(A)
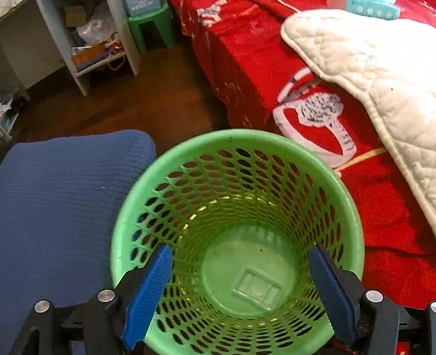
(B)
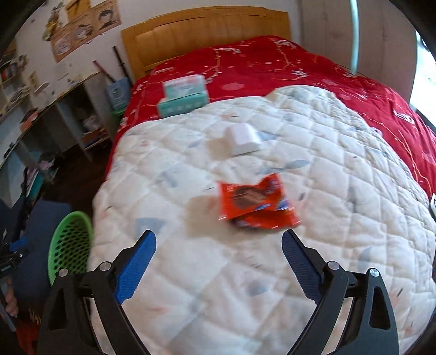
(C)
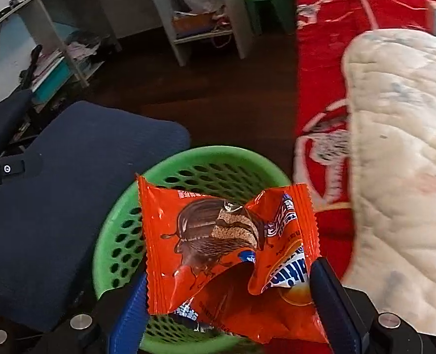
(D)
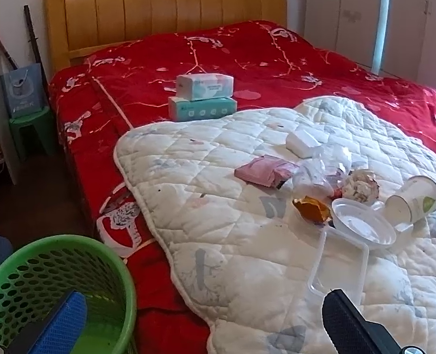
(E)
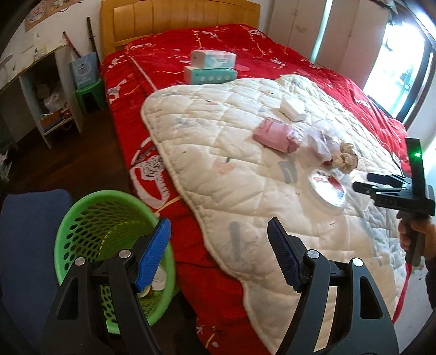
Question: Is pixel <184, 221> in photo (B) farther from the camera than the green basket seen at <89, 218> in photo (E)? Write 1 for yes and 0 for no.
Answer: 0

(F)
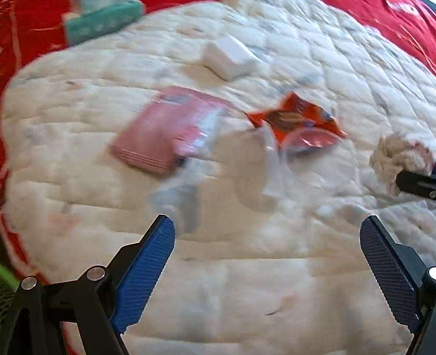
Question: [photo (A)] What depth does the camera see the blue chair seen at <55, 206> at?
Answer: 29.5 cm

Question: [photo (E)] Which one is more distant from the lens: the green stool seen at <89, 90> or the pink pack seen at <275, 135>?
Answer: the green stool

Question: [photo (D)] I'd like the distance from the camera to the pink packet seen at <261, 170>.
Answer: 41.9 cm

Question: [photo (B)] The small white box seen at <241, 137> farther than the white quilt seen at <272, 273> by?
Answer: 12.3 cm

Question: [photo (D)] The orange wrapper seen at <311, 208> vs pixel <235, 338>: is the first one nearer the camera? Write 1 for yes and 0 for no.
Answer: 0

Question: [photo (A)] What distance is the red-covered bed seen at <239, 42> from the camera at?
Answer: 45.1 cm

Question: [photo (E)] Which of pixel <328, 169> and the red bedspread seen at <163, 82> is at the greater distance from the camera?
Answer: the red bedspread seen at <163, 82>

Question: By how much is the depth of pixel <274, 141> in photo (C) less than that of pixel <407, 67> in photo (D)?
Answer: 63.0 cm

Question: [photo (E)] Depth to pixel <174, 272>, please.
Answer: 21.9 cm

